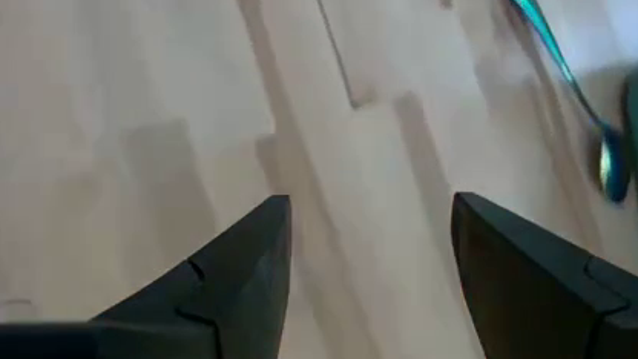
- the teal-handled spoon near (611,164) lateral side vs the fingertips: right
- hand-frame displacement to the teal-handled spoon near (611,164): 6.8 inches to the right, 3.0 inches down, 8.1 inches forward
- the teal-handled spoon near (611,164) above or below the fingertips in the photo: above
